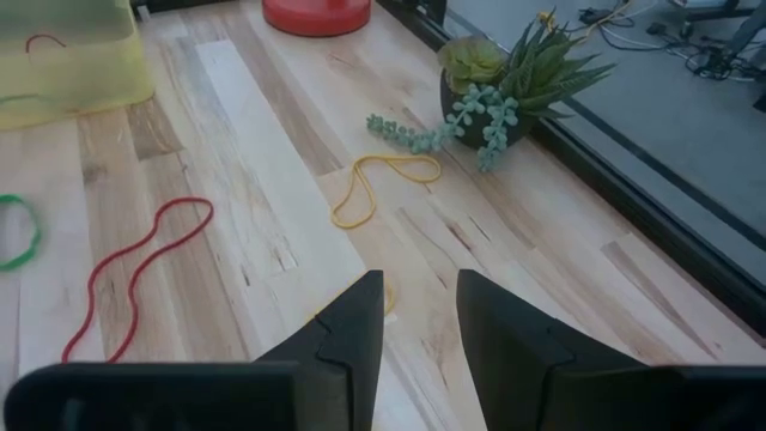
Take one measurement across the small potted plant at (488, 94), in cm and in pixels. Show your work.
Physical size ~ 10.9 cm
Opposite edges: (443, 46), (526, 133)
Apparent size = sqrt((526 - 443)**2 + (133 - 46)**2) = 120 px
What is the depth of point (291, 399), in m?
0.04
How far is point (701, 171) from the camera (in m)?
1.68
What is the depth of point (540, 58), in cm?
31.1
